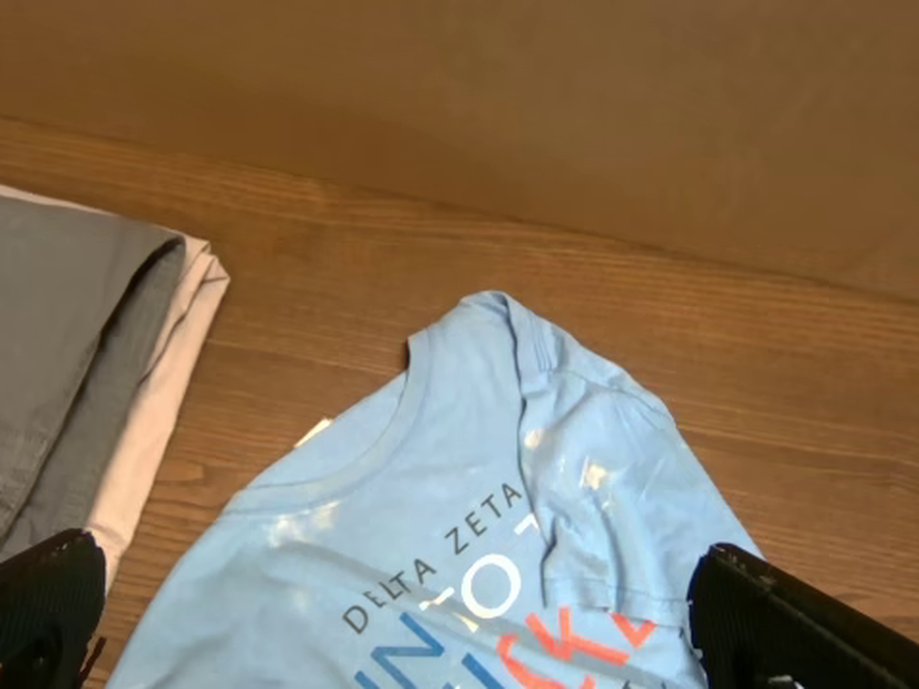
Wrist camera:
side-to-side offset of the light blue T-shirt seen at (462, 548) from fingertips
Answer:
38 mm to the right
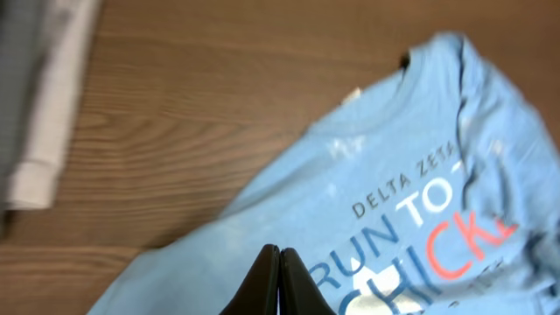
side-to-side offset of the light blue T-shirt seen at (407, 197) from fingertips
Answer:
140 mm to the right
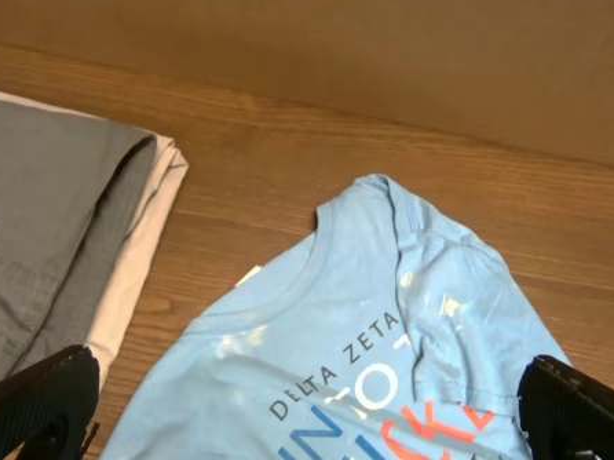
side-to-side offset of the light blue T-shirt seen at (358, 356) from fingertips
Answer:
41 mm to the right
